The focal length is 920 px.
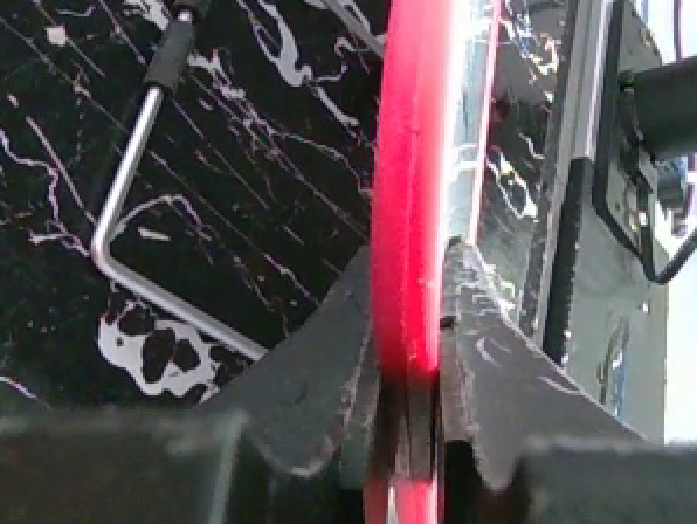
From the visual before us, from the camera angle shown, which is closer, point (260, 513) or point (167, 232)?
point (260, 513)

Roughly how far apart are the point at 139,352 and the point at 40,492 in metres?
0.242

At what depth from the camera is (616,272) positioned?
538 mm

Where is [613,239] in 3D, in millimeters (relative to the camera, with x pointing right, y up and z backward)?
(161, 14, -544)

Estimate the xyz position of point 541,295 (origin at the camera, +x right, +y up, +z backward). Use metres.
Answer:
(0.101, -0.017, -0.474)

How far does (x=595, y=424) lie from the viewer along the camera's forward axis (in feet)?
0.284

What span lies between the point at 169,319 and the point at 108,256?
27mm

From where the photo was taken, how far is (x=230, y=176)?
1.019ft

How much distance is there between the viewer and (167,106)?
29.3 centimetres

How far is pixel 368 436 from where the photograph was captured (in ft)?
0.295

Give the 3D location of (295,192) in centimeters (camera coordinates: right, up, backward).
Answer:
(-1.9, 2.6, -33.5)

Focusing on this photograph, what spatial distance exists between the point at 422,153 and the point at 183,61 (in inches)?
8.68

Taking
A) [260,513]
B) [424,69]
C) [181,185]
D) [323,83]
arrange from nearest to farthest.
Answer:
[260,513], [424,69], [181,185], [323,83]

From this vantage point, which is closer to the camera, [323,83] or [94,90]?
[94,90]

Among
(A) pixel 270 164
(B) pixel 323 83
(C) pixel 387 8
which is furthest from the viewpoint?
(C) pixel 387 8

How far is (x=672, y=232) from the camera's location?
0.624 m

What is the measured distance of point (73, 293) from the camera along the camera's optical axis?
0.845ft

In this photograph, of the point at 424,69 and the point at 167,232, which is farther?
the point at 167,232

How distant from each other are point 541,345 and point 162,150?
9.90 inches

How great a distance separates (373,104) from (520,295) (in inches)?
5.27

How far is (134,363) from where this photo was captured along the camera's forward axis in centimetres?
26.9

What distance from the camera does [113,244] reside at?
0.270 meters
